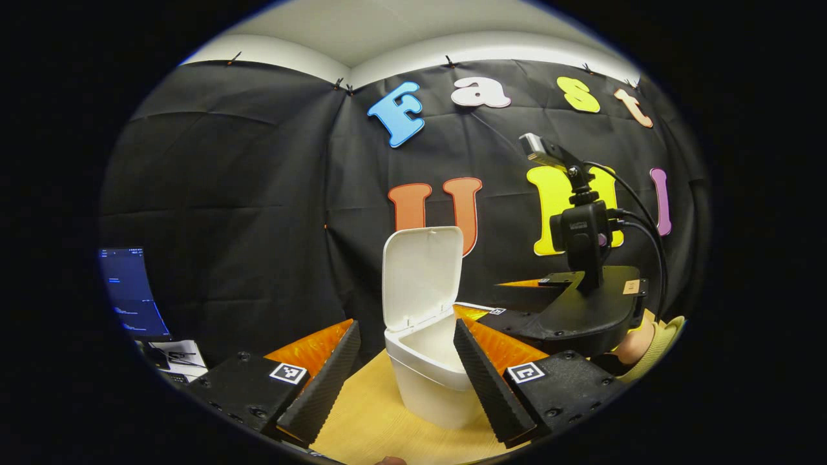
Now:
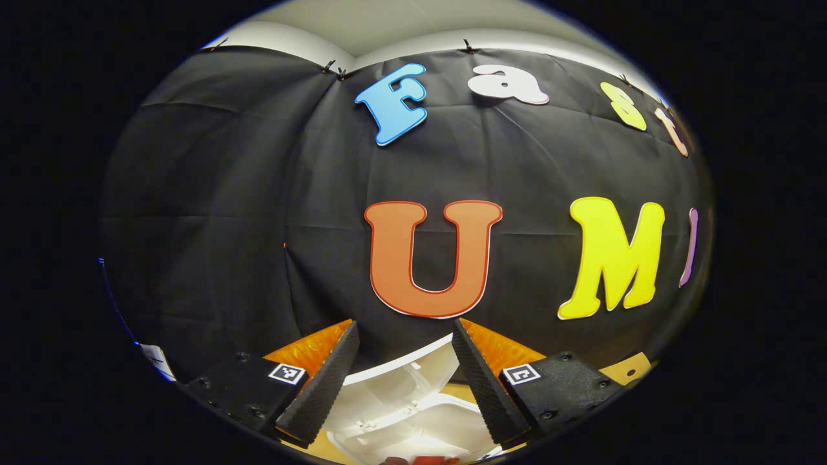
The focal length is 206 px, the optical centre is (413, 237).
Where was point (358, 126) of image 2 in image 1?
[373, 133]
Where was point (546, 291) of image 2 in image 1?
[521, 234]
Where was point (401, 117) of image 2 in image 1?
[406, 126]
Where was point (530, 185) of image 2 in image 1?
[499, 164]
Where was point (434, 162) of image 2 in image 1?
[432, 156]
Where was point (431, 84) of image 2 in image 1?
[425, 98]
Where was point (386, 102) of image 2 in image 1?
[393, 114]
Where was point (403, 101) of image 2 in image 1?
[406, 113]
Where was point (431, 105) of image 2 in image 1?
[426, 115]
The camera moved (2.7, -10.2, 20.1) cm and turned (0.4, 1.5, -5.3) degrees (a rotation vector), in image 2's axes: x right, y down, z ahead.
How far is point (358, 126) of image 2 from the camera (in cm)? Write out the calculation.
In image 1: (373, 133)
Lens distortion: too large to triangulate
Depth by eye ≈ 50.2 cm
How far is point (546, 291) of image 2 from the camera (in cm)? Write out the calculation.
In image 1: (521, 234)
Lens distortion: too large to triangulate
Depth by eye ≈ 34.9 cm
